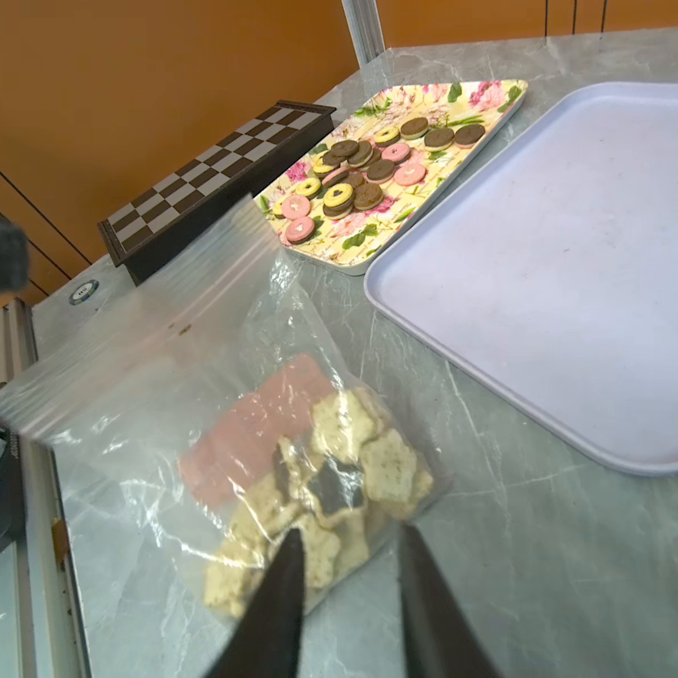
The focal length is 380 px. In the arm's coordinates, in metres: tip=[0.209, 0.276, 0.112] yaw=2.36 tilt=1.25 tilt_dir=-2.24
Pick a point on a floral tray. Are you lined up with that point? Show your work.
Floral tray: at (347, 241)
Spot straight below the gripper: (428, 622)
Offset right in the image ≈ -0.039 m
Offset up in the image ≈ 0.271 m
Image right, in the arm's axes = (cos(yaw), sin(yaw)) = (cos(2.36), sin(2.36)) = (-0.710, 0.704)
Image up, in the arm's axes = (-sin(yaw), cos(yaw)) = (-0.704, -0.710)
Move = offset right × image right + offset up × image up = -0.039 × (-0.710, 0.704) + 0.271 × (-0.704, -0.710) = (-0.163, -0.220) m
New position = tip + move = (0.209, 0.276) + (-0.163, -0.220) = (0.046, 0.056) m
Length of the move = √((-0.163)² + (-0.220)²) = 0.274 m
Lined up (within 0.02 m)? 0.274 ≥ 0.02, so no
